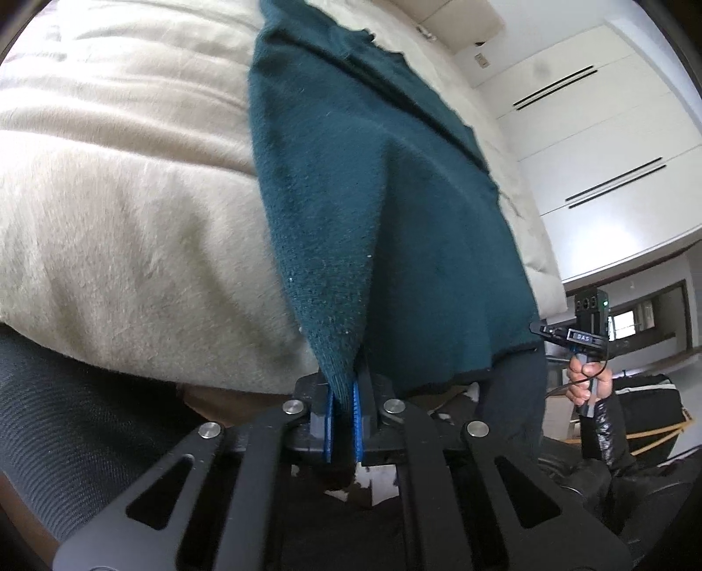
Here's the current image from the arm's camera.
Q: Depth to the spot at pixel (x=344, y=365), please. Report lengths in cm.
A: Roughly 9.2 cm from the viewpoint.
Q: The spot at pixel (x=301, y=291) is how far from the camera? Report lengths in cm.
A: Depth: 9.9 cm.
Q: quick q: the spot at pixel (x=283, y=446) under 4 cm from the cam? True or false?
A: false
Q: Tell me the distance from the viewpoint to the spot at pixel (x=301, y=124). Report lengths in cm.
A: I'd say 14.8 cm.
